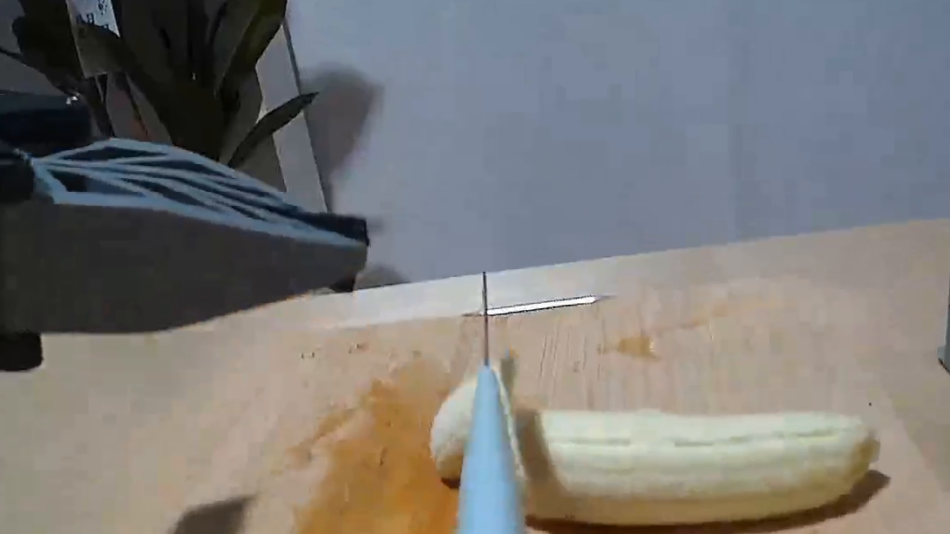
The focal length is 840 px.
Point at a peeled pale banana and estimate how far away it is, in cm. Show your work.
Position in the image: (594, 467)
Opposite edges: (694, 416), (694, 523)
Size in pixels = 523 - 416 = 107 px
Physical size ≈ 2.8 cm
Depth = focal length × physical size / size in pixels = 840 × 2.8 / 107 = 22.0 cm
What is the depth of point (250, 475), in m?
0.295
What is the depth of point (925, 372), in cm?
31.3
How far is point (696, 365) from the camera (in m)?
0.312
